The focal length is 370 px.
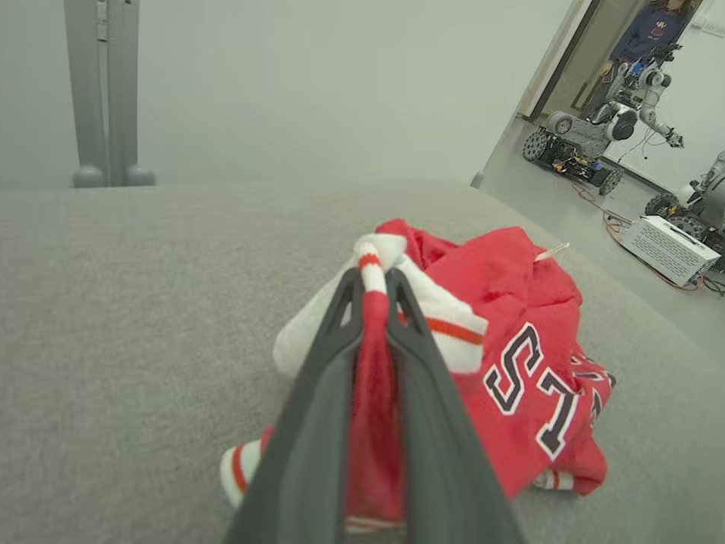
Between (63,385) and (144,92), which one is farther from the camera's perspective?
(144,92)

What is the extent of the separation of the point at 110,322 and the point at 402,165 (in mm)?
835

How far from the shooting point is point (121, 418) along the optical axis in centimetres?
16.8

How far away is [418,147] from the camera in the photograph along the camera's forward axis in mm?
929

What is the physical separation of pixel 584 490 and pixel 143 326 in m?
0.276

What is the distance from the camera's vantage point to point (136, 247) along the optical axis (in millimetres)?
256

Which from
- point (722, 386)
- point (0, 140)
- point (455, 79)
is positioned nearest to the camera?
point (722, 386)

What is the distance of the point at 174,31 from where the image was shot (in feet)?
1.594

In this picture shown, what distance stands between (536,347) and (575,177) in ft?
10.098

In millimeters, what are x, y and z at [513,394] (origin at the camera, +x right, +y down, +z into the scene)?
(80, 64, 197)

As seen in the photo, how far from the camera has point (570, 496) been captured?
0.224 metres

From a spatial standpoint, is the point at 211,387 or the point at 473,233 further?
the point at 473,233

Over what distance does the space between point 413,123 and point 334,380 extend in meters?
0.886

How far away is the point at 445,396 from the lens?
69 millimetres

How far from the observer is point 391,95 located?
30.47 inches

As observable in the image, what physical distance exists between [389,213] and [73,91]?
45.2 cm

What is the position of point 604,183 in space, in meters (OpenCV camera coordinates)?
(1.819, -0.663, 2.734)

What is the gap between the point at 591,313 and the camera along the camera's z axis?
39.4 centimetres

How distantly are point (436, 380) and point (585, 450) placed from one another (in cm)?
19.2

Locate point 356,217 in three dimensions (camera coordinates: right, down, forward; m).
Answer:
(-0.007, -0.059, 0.390)

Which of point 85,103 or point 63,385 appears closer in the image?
point 63,385

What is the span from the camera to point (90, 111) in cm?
49.0

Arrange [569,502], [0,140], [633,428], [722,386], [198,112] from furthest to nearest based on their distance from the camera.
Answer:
[198,112] → [0,140] → [722,386] → [633,428] → [569,502]
